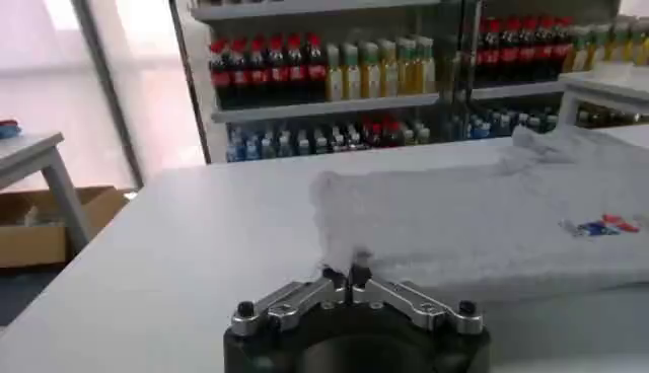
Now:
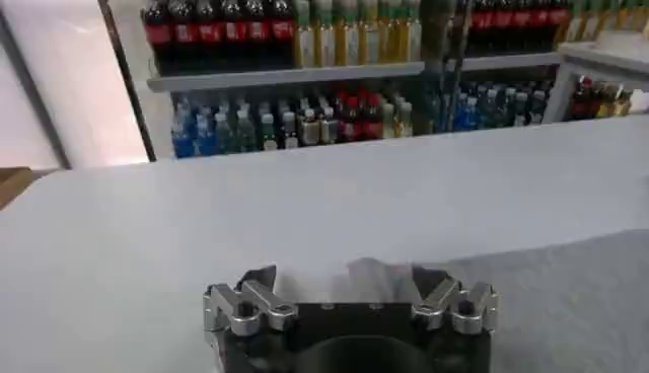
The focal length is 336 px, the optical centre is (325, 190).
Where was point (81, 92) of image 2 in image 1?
[156, 126]
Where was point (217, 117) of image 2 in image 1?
[263, 142]
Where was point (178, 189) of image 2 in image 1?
[239, 177]
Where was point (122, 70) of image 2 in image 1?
[193, 107]
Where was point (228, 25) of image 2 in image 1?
[274, 70]
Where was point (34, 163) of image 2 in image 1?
[117, 182]
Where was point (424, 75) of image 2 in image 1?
[438, 104]
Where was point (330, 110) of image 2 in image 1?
[356, 136]
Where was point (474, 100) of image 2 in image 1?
[488, 125]
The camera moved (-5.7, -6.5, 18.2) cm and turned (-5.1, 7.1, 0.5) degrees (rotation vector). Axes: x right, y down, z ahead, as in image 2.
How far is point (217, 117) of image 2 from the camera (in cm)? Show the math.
In image 1: (263, 142)
Lens distortion: small
Without the rotation = (263, 142) rotated by (5.1, -7.1, -0.5) degrees = (217, 110)
Shift in y = 110 - 117 = -7 px, too small to triangulate
Depth by eye ≈ 110.2 cm
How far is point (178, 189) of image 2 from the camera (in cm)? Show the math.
In image 1: (239, 177)
Lens distortion: small
Without the rotation = (239, 177) rotated by (5.1, -7.1, -0.5) degrees = (192, 147)
Shift in y = 147 - 189 = -42 px
Pixels from centre = 147 - 190 = -43 px
Depth = (focal length * move down - pixels from centre * move ahead) / shift = (336 * (-6.5) - (-43) * 18.2) / (-42) = (-2184 - (-782.6)) / (-42) = -1401.4 / (-42) = 33.4 cm
